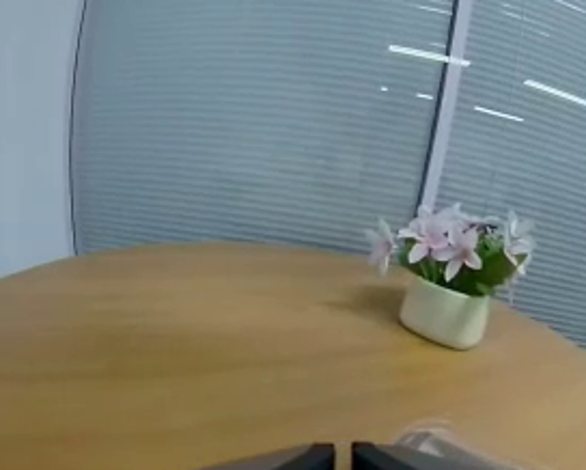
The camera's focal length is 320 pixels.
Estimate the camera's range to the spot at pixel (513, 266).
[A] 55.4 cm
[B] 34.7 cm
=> [B] 34.7 cm
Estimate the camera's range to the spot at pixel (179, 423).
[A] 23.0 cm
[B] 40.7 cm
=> [A] 23.0 cm
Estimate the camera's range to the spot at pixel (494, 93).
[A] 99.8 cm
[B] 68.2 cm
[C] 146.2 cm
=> [B] 68.2 cm
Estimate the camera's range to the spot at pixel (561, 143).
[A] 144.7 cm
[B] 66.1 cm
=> [B] 66.1 cm
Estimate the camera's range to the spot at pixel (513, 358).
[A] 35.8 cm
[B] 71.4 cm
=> [A] 35.8 cm
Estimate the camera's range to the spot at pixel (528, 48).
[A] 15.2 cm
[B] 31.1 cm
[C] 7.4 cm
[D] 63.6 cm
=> [D] 63.6 cm
